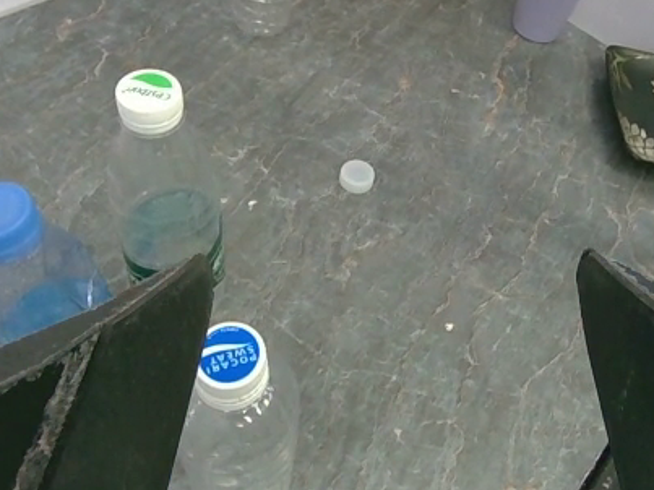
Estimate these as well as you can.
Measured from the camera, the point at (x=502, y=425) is 48 cm away.
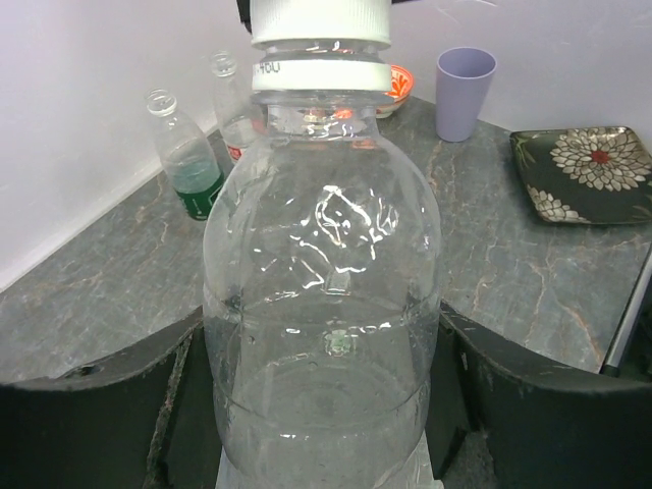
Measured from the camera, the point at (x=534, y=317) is 48 cm away.
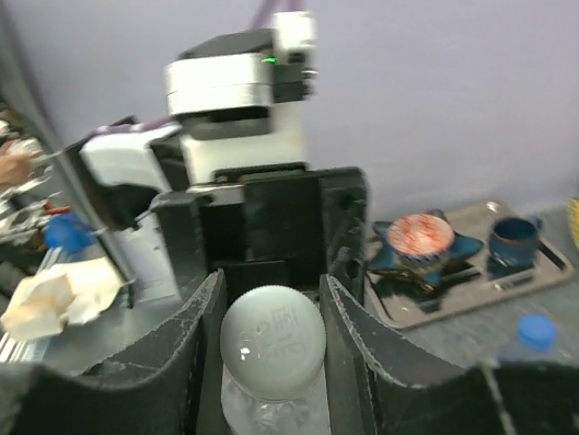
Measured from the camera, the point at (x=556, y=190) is 94 cm away.
